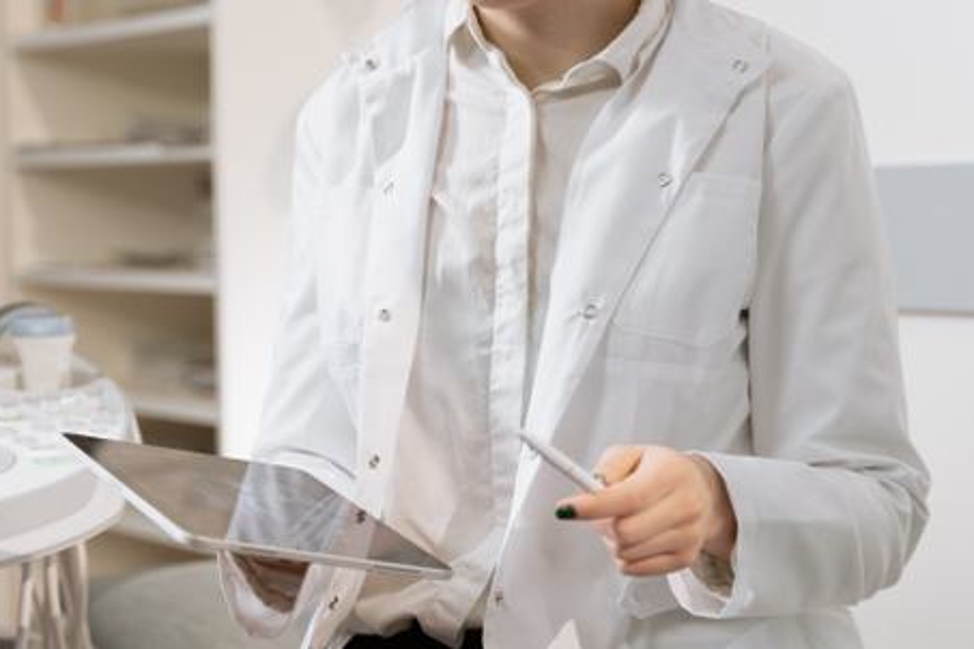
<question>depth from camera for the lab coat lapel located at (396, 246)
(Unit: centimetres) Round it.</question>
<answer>Around 216 centimetres</answer>
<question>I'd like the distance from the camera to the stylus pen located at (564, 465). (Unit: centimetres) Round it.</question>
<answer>Around 182 centimetres</answer>
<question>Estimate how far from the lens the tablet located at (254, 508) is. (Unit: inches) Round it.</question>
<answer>Around 78 inches</answer>
